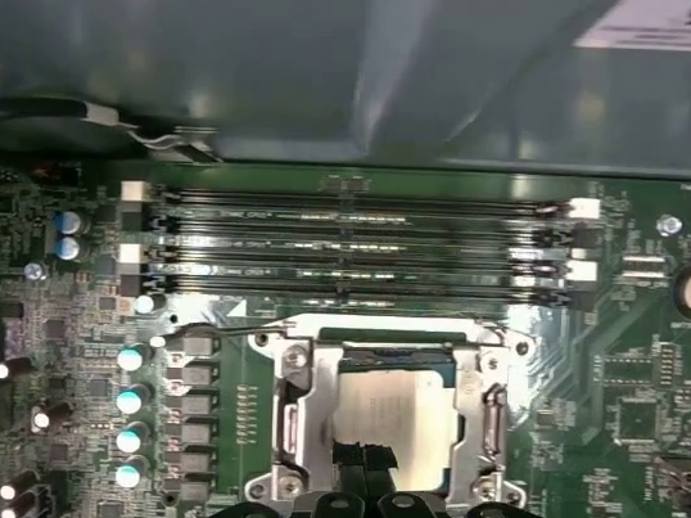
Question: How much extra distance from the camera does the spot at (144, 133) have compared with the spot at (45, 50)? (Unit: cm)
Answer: 5.7

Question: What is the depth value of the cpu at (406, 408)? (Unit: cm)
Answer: 17.8

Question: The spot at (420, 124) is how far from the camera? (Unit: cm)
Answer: 13.6

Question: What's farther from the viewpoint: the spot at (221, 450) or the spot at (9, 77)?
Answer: spot at (221, 450)

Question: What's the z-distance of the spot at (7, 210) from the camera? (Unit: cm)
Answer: 18.0

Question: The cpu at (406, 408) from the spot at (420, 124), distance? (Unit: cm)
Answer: 9.7

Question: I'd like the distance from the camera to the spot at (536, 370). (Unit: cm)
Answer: 18.8

